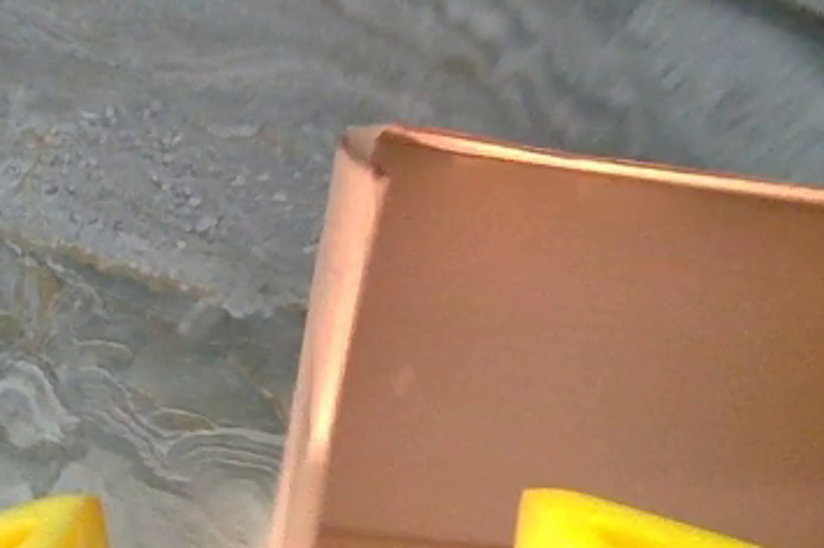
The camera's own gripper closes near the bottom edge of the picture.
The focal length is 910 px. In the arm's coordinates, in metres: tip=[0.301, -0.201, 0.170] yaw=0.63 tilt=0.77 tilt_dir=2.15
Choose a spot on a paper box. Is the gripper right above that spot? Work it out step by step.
Paper box: at (607, 341)
Spot straight below the gripper: (277, 523)
Gap right in the image: about 0.082 m
Gap up in the image: about 0.044 m
Image right, in the arm's axes = (cos(yaw), sin(yaw)) = (cos(0.63), sin(0.63)) = (0.808, 0.589)
Image up, in the arm's axes = (-sin(yaw), cos(yaw)) = (-0.589, 0.808)
Move = gap right * image right + gap up * image up = 0.082 * (0.808, 0.589) + 0.044 * (-0.589, 0.808) = (0.040, 0.084) m
New position = tip + move = (0.301, -0.201) + (0.040, 0.084) = (0.341, -0.117) m
Distance to move = sqrt(0.040^2 + 0.084^2) = 0.093 m
Lined up (within 0.02 m)? 0.093 >= 0.02, so no
